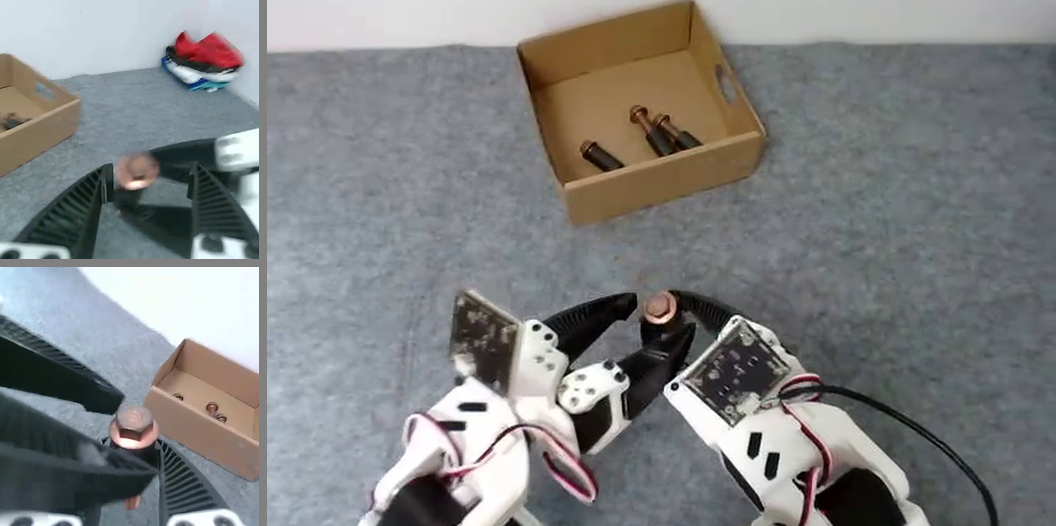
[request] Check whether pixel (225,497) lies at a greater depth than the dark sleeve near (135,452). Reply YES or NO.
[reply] YES
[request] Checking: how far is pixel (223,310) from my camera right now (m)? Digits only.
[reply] 0.457
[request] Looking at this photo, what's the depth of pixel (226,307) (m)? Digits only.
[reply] 0.451
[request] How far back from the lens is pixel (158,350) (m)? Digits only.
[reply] 0.494
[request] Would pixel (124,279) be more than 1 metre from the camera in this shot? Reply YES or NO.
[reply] NO
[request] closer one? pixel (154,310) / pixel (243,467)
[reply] pixel (243,467)
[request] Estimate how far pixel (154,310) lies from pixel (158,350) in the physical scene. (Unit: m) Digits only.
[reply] 0.125
